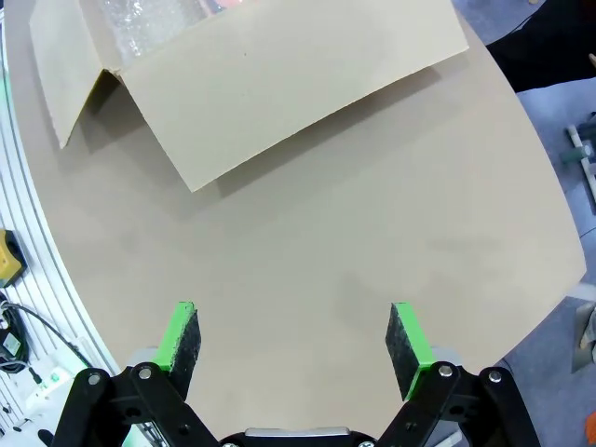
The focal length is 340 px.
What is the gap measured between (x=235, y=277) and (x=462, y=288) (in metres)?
0.239

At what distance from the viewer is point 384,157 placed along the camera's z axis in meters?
0.338

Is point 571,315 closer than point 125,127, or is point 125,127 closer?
point 125,127

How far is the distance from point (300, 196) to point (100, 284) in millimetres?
235

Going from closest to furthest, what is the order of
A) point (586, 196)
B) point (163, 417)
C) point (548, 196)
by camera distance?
point (163, 417) < point (548, 196) < point (586, 196)

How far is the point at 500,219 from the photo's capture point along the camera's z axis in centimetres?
31.3

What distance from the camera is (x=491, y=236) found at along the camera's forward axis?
1.031 ft

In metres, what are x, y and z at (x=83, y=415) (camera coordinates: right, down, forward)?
(-0.056, 0.049, 0.069)

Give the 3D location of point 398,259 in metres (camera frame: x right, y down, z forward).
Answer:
(0.105, 0.025, 0.330)

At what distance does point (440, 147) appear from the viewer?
0.329 meters

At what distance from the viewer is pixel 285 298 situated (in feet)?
1.142

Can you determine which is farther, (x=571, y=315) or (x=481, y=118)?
(x=571, y=315)

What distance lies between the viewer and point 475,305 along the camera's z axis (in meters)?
0.312

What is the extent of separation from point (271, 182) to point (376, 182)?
0.111 m

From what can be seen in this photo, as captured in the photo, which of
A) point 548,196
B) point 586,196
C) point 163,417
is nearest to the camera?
point 163,417

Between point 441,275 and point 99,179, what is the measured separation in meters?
0.375

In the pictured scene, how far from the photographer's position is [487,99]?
32.4 cm

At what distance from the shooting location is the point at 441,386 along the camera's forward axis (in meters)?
0.086

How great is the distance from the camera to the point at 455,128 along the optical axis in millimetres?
328

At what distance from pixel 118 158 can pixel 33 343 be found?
33.8 cm

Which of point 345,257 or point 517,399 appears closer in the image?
point 517,399

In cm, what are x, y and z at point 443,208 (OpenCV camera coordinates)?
(15.4, -2.6, 32.5)

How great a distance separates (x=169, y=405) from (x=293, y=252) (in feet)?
0.899
